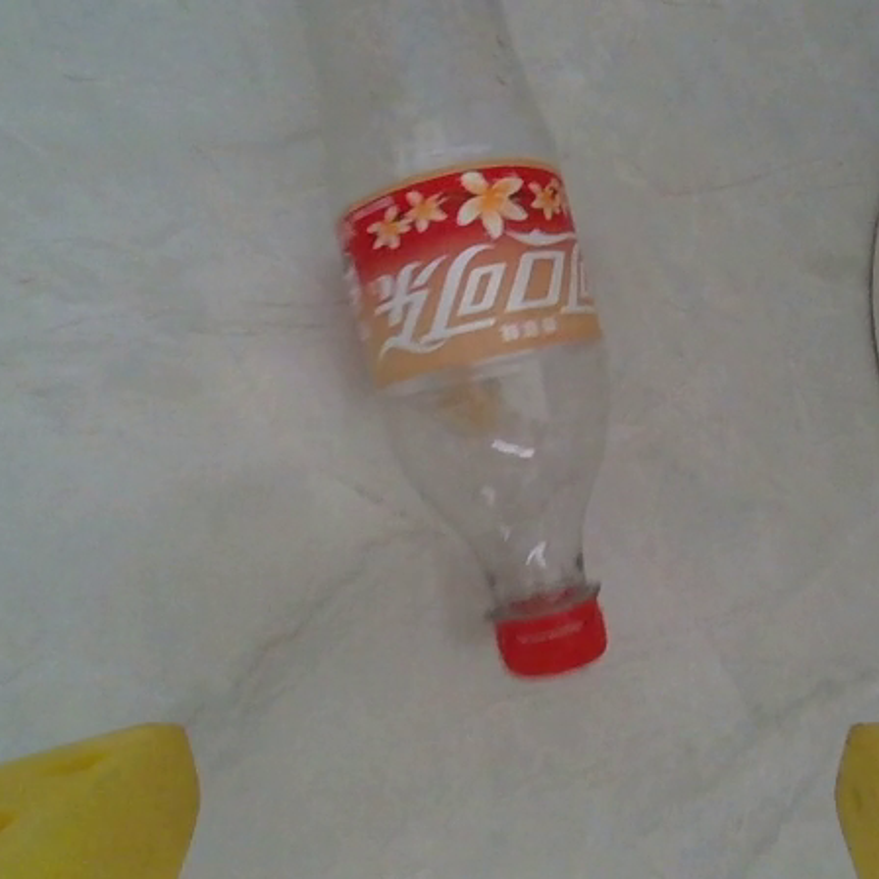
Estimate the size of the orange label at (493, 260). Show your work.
Actual size ≈ 5.7 cm
Endpoints: (352, 294), (575, 242)
Size in pixels = √((575 − 352)² + (294 − 242)²) = 229 px
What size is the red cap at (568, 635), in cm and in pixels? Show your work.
Actual size ≈ 2.8 cm
Endpoints: (501, 649), (605, 628)
Size in pixels = √((605 − 501)² + (649 − 628)²) = 106 px
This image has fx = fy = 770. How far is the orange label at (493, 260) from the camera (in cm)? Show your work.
Distance from the camera = focal length × actual size ÷ size in pixels = 770 × 5.7 ÷ 229 = 19.2 cm
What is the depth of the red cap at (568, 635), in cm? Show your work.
Distance from the camera = focal length × actual size ÷ size in pixels = 770 × 2.8 ÷ 106 = 20.3 cm
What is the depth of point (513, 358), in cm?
18.1
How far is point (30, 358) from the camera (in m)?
0.202
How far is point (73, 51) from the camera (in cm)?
20.8
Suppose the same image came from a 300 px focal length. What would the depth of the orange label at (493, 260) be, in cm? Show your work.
Distance from the camera = focal length × actual size ÷ size in pixels = 300 × 5.7 ÷ 229 = 7.5 cm
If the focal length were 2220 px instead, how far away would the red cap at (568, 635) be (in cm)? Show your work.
Distance from the camera = focal length × actual size ÷ size in pixels = 2220 × 2.8 ÷ 106 = 58.6 cm
